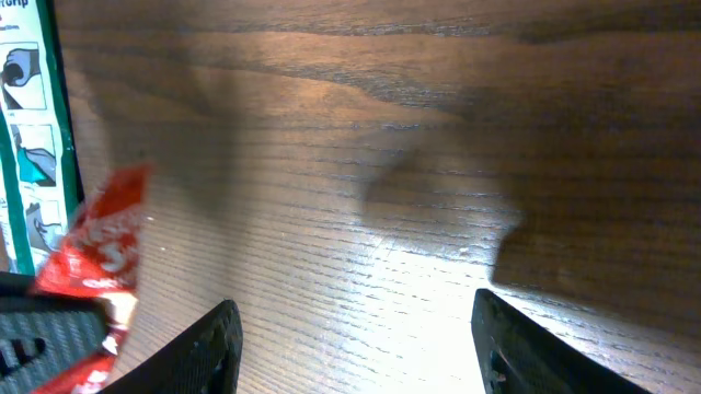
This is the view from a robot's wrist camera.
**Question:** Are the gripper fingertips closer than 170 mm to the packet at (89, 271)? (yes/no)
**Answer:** Yes.

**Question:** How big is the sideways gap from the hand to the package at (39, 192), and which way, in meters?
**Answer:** 0.197 m left.

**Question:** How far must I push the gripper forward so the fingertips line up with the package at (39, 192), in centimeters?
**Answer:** Approximately 13.2 cm.

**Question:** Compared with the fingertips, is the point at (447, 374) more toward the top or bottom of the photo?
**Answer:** Bottom.

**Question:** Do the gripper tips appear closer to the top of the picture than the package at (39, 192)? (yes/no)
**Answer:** No.

